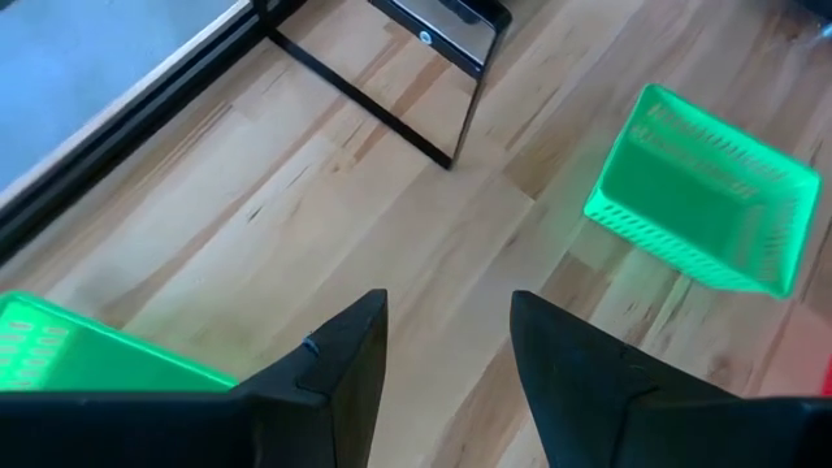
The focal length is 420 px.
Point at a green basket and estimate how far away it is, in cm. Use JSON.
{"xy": [703, 195], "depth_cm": 36.8}
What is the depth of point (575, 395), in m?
0.07
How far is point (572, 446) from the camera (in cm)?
7.5
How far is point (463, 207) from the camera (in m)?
0.34
